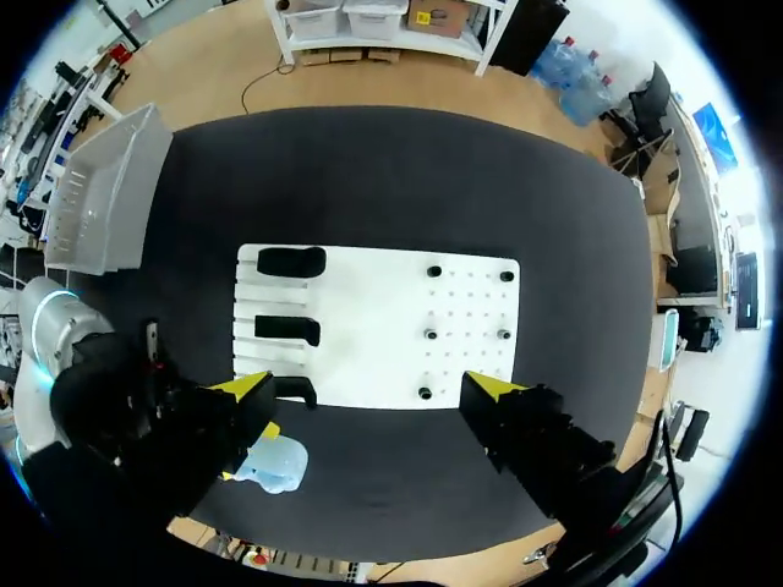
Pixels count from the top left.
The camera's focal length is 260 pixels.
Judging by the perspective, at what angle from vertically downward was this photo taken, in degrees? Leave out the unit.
4
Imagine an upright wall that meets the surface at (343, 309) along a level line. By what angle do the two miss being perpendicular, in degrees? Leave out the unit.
1
